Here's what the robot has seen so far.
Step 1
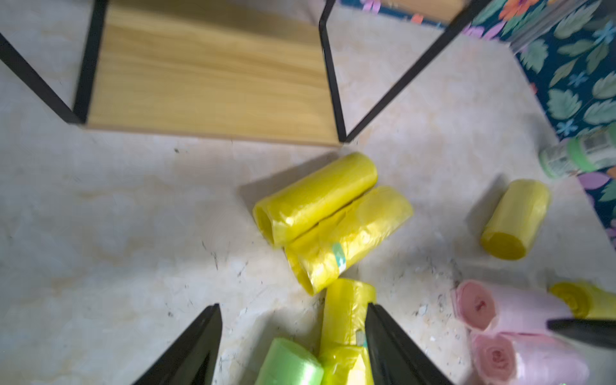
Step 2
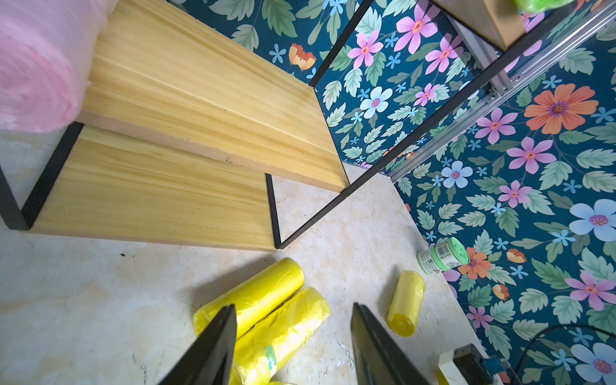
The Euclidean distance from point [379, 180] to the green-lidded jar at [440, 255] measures 30.2 centimeters.
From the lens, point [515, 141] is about 62.6 centimeters away.
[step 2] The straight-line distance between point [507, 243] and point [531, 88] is 41.6 centimeters.
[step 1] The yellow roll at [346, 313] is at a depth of 19.0 centimeters.
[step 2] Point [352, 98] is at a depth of 55.2 centimeters.
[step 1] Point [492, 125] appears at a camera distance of 44.4 centimeters.
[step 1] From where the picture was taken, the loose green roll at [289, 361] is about 16.7 centimeters away.
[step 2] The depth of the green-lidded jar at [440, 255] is 58.0 centimeters.
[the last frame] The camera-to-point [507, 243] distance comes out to 62.4 centimeters.
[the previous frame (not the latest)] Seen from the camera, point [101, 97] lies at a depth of 21.8 centimeters.
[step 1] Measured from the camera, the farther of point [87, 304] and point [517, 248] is point [517, 248].
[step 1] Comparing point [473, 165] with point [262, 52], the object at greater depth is point [473, 165].
